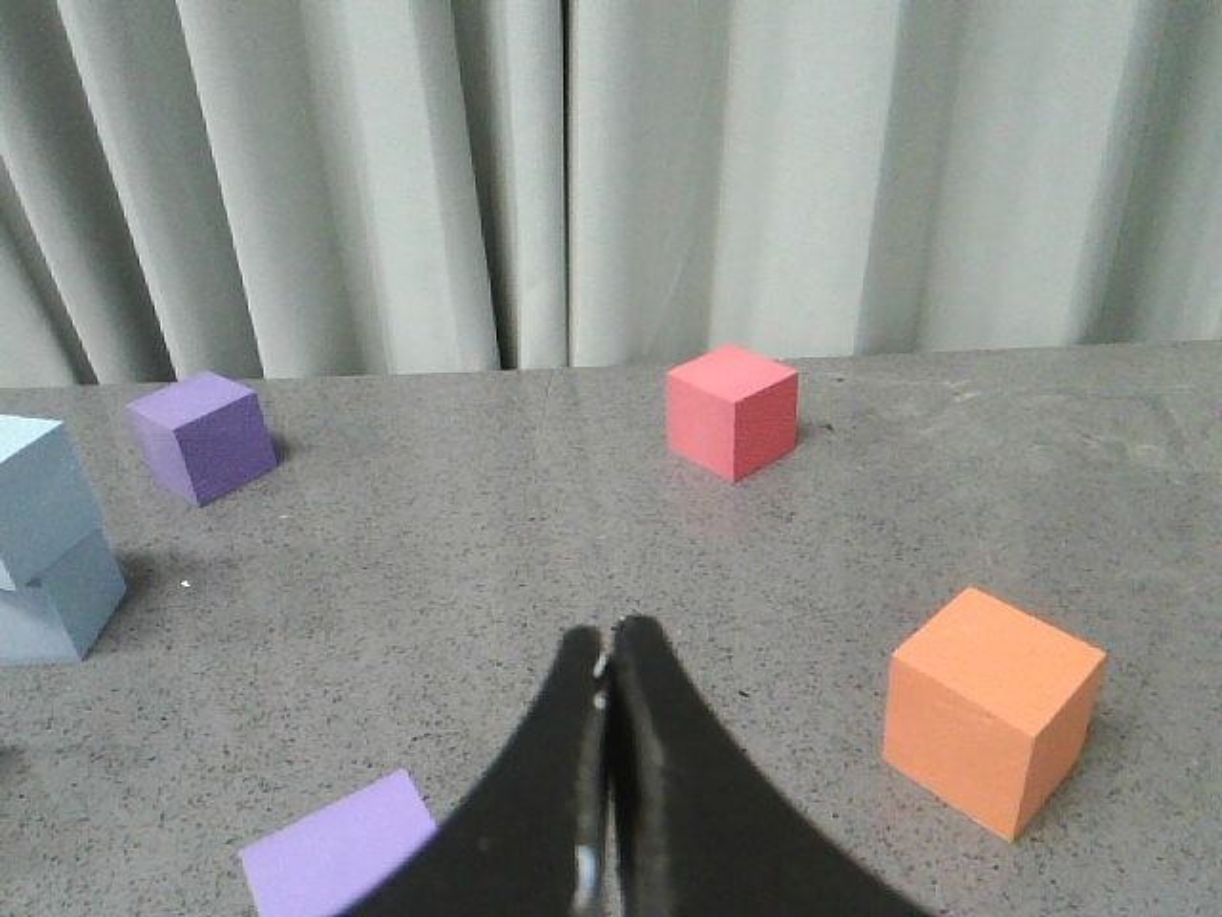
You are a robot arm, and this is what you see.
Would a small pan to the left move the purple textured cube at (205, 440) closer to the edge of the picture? No
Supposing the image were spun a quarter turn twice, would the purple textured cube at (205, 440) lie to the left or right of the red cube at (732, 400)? Right
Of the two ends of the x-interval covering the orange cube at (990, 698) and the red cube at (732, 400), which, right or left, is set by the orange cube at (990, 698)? Right
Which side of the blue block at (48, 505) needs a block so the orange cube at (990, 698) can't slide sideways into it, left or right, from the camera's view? Right
